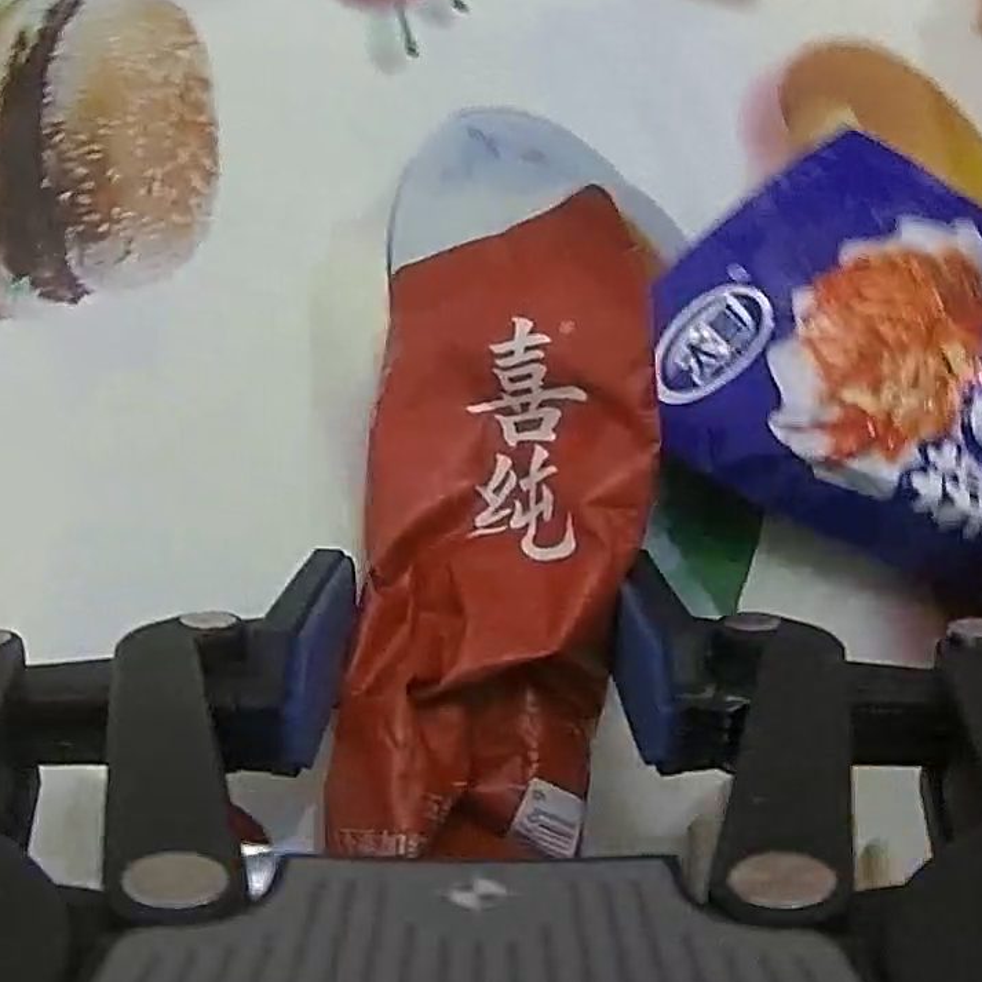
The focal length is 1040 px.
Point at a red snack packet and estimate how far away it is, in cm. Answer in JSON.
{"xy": [518, 423], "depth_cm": 15.0}
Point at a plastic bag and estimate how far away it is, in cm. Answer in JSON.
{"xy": [869, 361], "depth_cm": 18.9}
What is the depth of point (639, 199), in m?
0.229
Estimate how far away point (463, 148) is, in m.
0.227
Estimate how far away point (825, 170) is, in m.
0.224
